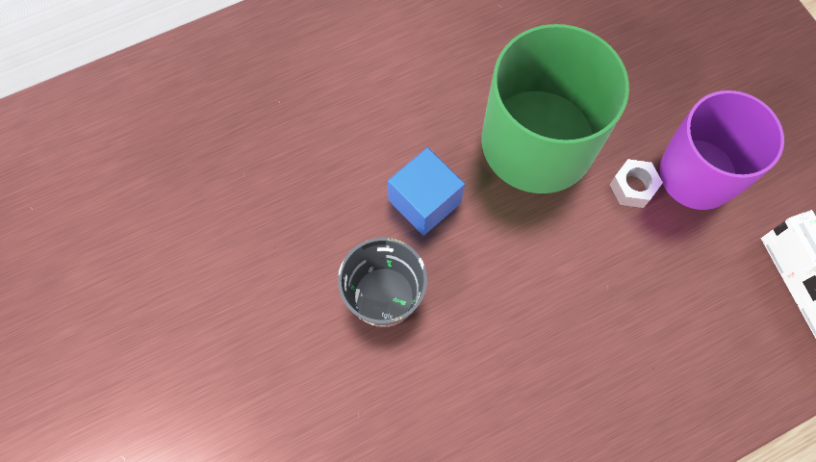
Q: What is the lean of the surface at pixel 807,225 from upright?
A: 90 deg
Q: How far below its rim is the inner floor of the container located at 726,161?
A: 0.069 m
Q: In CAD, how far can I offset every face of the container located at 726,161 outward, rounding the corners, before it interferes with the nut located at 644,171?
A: 0.006 m
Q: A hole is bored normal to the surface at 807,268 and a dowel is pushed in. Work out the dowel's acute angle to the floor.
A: 0 deg
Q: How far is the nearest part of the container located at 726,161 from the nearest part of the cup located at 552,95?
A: 0.048 m
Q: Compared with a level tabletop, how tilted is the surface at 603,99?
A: 89 deg
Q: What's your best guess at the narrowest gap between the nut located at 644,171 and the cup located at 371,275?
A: 0.172 m
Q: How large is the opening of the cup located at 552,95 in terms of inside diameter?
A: 0.090 m
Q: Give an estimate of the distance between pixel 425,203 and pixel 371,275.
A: 0.070 m
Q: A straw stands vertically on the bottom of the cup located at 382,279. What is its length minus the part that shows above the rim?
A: 0.045 m
